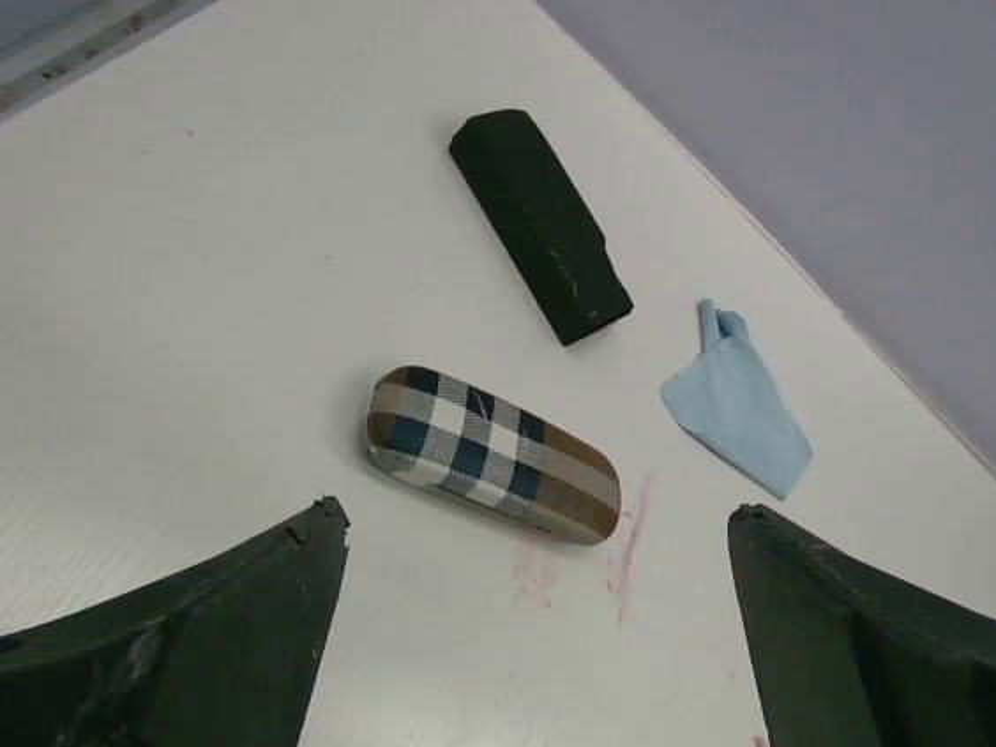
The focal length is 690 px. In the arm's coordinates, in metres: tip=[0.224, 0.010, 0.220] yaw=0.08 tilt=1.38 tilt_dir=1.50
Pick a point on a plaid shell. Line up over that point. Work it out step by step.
Plaid shell: at (449, 437)
Spot straight below the gripper: (275, 646)
Gap right in the image ~ 0.056 m
Gap up in the image ~ 0.103 m
Image right, in the arm's axes = (cos(yaw), sin(yaw)) = (cos(0.08), sin(0.08)) = (0.997, 0.080)
Image up, in the arm's axes = (-sin(yaw), cos(yaw)) = (-0.080, 0.997)
Move = gap right * image right + gap up * image up = 0.056 * (0.997, 0.080) + 0.103 * (-0.080, 0.997) = (0.048, 0.107) m
New position = tip + move = (0.224, 0.010) + (0.048, 0.107) = (0.272, 0.117) m
Distance to move = sqrt(0.048**2 + 0.107**2) = 0.117 m
Lined up already (within 0.02 m)? 0.117 >= 0.02, so no
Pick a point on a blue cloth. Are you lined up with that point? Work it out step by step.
Blue cloth: at (724, 398)
Spot straight below the gripper: (275, 646)
Gap right in the image ~ 0.305 m
Gap up in the image ~ 0.217 m
Image right, in the arm's axes = (cos(yaw), sin(yaw)) = (cos(0.08), sin(0.08)) = (0.997, 0.080)
Image up, in the arm's axes = (-sin(yaw), cos(yaw)) = (-0.080, 0.997)
Move = gap right * image right + gap up * image up = 0.305 * (0.997, 0.080) + 0.217 * (-0.080, 0.997) = (0.287, 0.241) m
New position = tip + move = (0.224, 0.010) + (0.287, 0.241) = (0.511, 0.251) m
Distance to move = sqrt(0.287**2 + 0.241**2) = 0.375 m
Lined up (within 0.02 m)? 0.375 >= 0.02, so no
